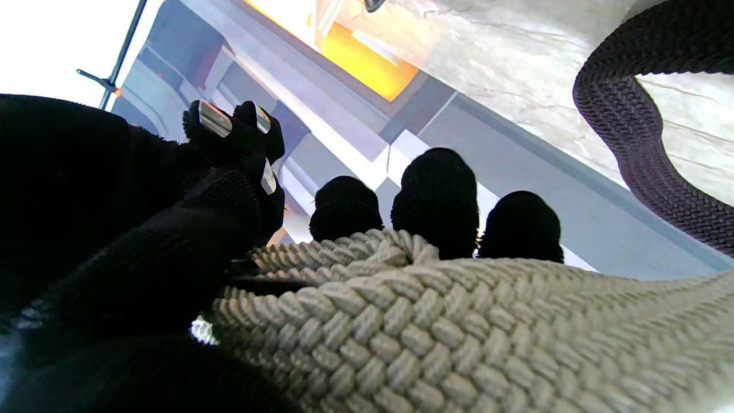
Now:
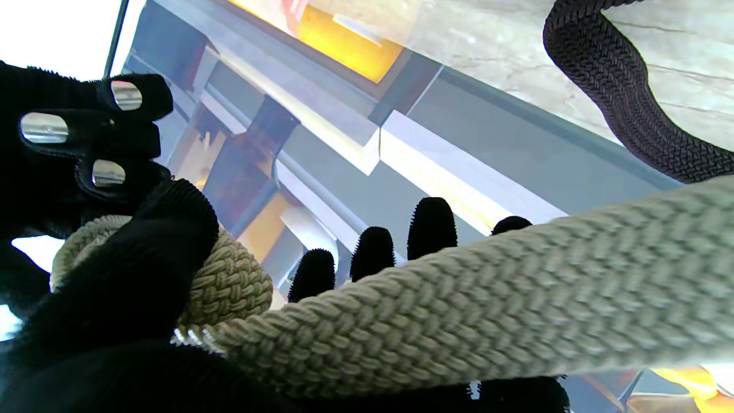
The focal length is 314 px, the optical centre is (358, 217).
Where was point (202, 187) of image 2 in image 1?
hidden
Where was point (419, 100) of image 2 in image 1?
[431, 122]
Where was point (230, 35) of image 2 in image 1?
[248, 39]
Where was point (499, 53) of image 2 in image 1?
[516, 88]
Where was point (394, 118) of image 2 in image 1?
[404, 137]
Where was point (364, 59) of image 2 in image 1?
[380, 77]
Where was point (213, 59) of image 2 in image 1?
[228, 60]
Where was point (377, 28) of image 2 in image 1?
[396, 49]
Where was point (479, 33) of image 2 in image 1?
[498, 68]
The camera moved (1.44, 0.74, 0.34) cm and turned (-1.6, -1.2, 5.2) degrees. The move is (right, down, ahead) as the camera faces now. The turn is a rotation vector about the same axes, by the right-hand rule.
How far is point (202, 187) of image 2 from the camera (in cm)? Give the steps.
Same point in image 1: hidden, so can't triangulate
Estimated depth ≈ 65.9 cm
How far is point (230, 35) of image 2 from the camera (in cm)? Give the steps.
Same point in image 1: (248, 39)
Lens distortion: small
Corrected for the turn = (248, 39) rotated by (1.6, 1.2, -5.2) degrees = (237, 39)
Shift in x = 237 − 230 = 7 px, too small to triangulate
Estimated depth ≈ 68.2 cm
